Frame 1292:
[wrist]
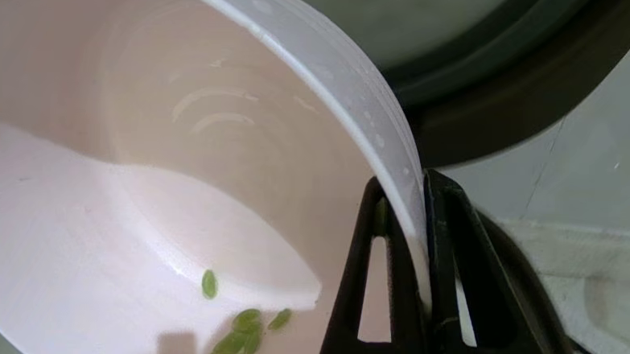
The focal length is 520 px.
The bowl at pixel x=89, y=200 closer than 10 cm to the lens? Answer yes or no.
no
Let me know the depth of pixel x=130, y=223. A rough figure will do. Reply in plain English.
The camera is 21 cm from pixel x=130, y=223.
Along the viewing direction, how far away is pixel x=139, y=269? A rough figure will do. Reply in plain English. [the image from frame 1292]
Somewhere near 21 cm.
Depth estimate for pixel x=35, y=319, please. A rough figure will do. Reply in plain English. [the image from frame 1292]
Approximately 18 cm.
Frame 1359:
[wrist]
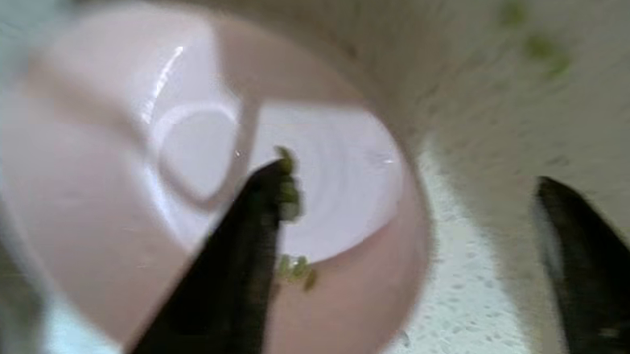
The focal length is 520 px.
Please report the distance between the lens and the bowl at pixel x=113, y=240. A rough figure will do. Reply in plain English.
Its depth is about 20 cm.
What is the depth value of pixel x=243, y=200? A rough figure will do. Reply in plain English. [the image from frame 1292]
Depth: 20 cm.
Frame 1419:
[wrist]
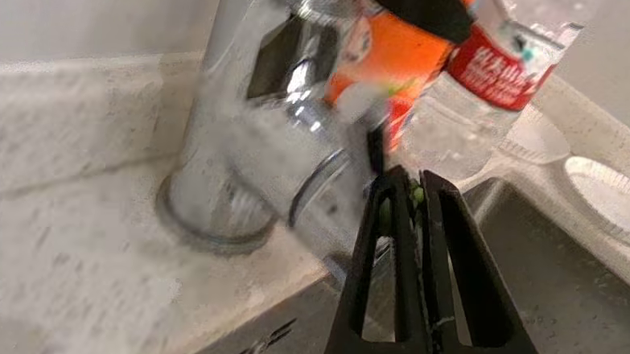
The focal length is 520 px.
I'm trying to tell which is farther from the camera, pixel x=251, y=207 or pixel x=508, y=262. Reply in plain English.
That's pixel x=508, y=262.
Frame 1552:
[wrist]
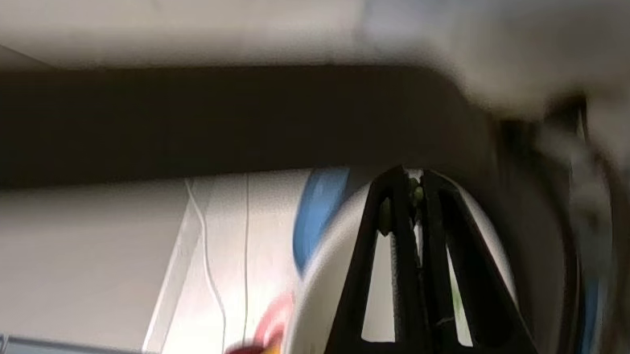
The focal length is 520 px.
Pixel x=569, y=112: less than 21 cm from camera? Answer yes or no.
no
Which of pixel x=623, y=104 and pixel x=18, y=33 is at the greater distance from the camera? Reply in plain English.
It's pixel x=18, y=33.
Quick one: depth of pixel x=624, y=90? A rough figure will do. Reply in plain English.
Its depth is about 40 cm.
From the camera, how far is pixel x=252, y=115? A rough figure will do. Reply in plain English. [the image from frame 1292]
19 cm or so.
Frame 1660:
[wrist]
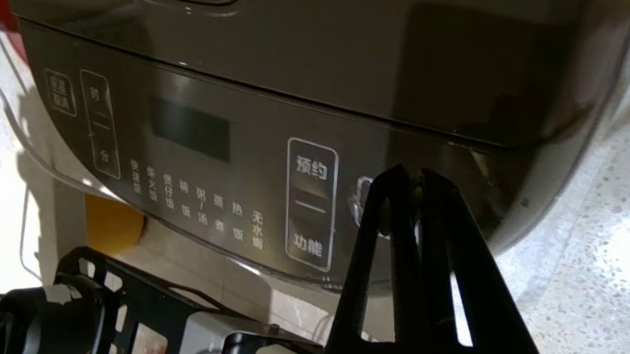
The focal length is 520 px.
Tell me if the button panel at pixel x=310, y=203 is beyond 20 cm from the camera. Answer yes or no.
no
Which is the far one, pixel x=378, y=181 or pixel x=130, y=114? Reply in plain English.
Pixel x=130, y=114 is more distant.
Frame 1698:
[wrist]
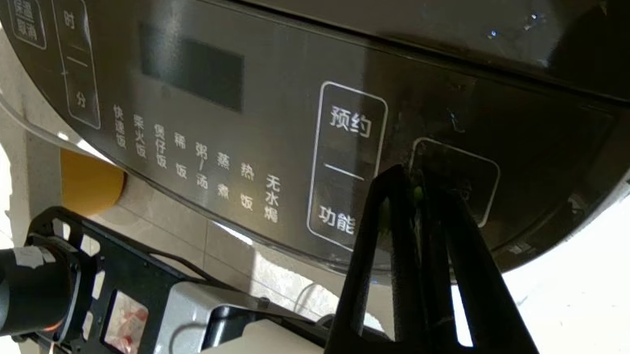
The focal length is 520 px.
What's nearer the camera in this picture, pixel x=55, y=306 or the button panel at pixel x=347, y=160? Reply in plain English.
It looks like the button panel at pixel x=347, y=160 is nearer.
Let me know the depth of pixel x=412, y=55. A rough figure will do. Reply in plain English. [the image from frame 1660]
The camera is 13 cm from pixel x=412, y=55.
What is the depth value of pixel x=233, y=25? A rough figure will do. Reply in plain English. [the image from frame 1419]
Pixel x=233, y=25 sits about 19 cm away.
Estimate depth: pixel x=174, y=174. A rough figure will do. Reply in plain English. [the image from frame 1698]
It's about 18 cm away.
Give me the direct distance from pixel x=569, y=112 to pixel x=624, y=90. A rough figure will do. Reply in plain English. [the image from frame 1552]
Close to 5 cm.
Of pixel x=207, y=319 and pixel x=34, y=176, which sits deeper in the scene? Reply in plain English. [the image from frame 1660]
Looks like pixel x=34, y=176.
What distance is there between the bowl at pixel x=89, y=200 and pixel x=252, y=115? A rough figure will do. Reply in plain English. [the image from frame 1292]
Approximately 7 cm.
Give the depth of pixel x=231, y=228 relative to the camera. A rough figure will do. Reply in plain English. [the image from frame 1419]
Pixel x=231, y=228 sits about 23 cm away.
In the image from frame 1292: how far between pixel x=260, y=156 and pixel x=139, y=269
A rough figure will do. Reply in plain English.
Somewhere around 7 cm.
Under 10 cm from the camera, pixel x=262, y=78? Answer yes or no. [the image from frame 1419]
no
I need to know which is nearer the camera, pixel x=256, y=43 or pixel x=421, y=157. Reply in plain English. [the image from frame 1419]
The closer one is pixel x=256, y=43.
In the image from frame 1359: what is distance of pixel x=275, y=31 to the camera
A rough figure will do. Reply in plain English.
Depth: 17 cm.
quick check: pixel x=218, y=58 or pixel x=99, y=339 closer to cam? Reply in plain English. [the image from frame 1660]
The closer one is pixel x=218, y=58.
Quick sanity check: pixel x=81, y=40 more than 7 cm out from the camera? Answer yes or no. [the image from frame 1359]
yes
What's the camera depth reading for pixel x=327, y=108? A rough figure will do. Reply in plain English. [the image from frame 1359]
Approximately 18 cm.
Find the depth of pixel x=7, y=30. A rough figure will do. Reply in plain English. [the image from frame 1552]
I'd say 91 cm.
